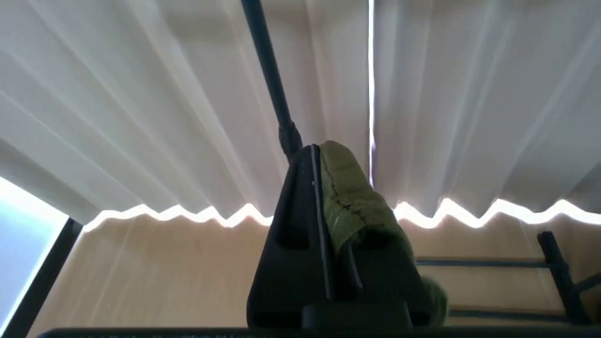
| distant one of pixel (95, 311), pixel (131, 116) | pixel (95, 311) |
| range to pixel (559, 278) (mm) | 945 |
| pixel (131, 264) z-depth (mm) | 1267 |
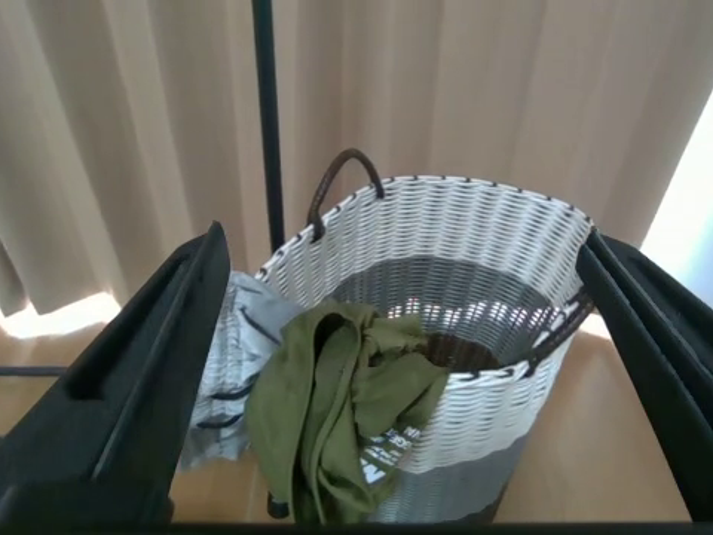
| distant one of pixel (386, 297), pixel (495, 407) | pixel (386, 297) |
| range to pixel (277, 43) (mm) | 802 |
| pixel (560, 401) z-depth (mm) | 899 |
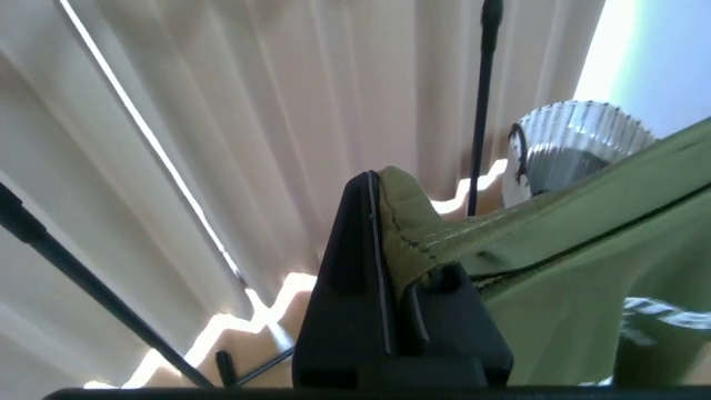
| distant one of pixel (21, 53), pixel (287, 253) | pixel (287, 253) |
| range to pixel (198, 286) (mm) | 971 |
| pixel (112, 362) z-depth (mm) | 967 |
